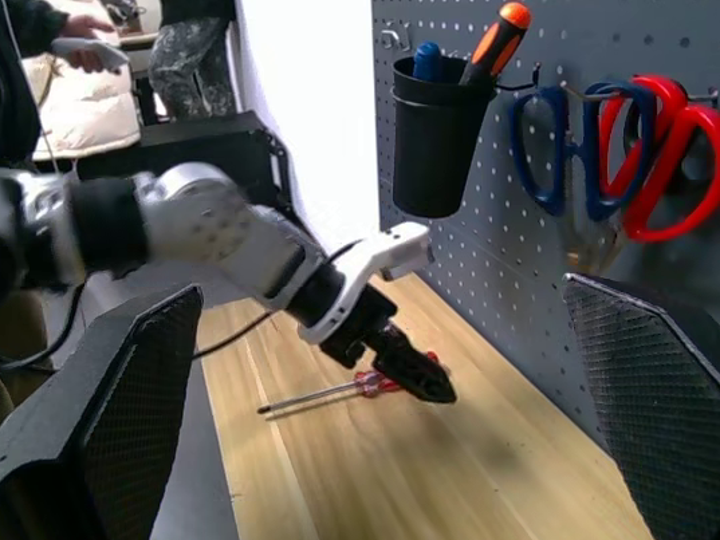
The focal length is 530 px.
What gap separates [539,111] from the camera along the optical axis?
40.9 centimetres

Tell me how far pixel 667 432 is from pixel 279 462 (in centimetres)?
40.1

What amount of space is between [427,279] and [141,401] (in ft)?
2.069

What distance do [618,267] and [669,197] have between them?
3.09 inches

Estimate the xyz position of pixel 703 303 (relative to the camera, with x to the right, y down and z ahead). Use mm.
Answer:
(203, 20, 321)

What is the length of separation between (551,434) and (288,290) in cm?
25.8

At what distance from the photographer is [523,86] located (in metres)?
0.402

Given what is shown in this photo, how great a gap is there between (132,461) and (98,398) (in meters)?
0.011

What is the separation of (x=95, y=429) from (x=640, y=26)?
360mm

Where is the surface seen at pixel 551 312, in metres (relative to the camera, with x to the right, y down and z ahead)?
(0.165, 0.037, 0.468)

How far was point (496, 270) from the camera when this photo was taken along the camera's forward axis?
21.00 inches

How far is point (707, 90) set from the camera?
0.289m

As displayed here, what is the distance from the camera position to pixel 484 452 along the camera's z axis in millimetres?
438

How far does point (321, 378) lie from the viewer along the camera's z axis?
1.744ft

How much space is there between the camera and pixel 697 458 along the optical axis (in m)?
0.070

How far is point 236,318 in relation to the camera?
64.9cm

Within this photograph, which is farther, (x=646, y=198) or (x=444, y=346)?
(x=444, y=346)

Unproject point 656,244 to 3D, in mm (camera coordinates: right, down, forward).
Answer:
(187, -16, 342)

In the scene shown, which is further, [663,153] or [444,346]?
[444,346]

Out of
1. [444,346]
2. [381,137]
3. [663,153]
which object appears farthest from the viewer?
[381,137]

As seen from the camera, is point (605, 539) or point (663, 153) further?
point (605, 539)

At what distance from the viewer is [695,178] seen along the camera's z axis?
291 mm

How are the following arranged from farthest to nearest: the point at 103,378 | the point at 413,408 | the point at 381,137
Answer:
1. the point at 381,137
2. the point at 413,408
3. the point at 103,378
